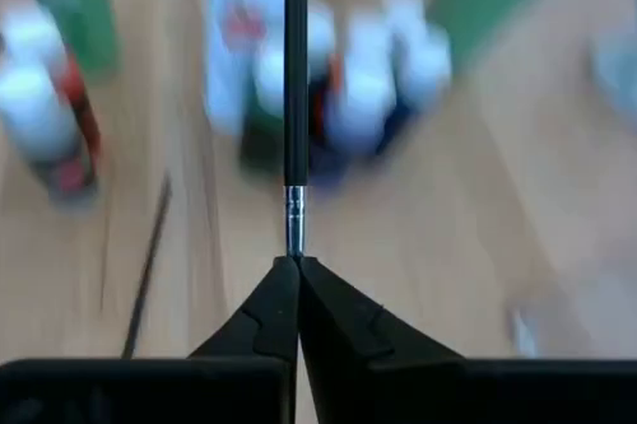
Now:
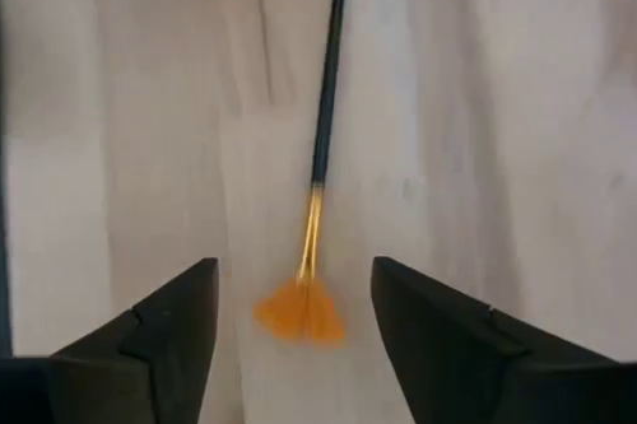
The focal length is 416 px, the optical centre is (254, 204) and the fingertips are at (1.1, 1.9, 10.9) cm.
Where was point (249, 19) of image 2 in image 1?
[93, 264]
